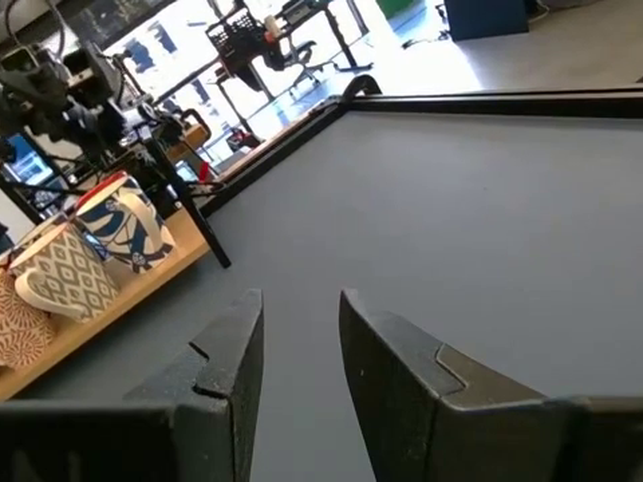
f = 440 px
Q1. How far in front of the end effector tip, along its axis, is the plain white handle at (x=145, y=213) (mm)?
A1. 391 mm

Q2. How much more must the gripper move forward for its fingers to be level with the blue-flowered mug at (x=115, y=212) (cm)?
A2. 37.7 cm

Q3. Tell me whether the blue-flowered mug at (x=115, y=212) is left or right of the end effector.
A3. left

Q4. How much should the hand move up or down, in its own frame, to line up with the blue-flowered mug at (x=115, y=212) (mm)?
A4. down by 84 mm

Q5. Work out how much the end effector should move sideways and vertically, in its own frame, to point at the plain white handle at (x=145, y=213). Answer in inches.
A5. left by 6.3 in, down by 3.5 in

